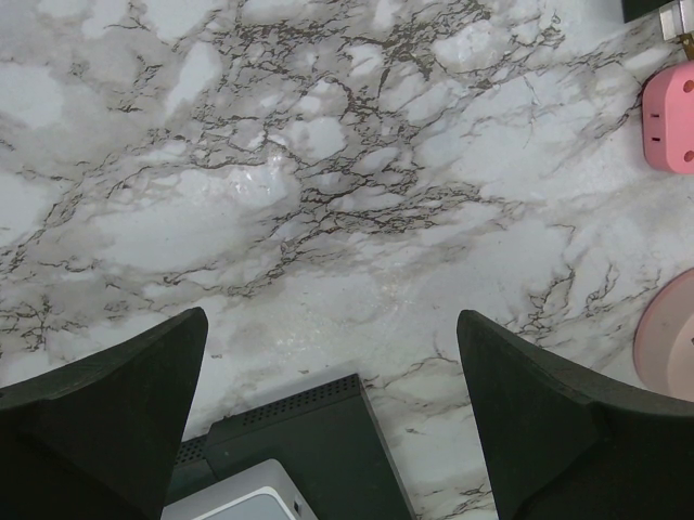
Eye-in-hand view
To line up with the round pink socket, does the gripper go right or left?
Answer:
Right.
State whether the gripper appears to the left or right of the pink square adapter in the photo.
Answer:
Left.
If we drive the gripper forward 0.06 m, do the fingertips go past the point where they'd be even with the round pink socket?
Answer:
Yes.
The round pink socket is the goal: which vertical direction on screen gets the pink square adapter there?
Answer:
Down.
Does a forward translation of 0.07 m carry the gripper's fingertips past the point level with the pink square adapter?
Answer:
No.
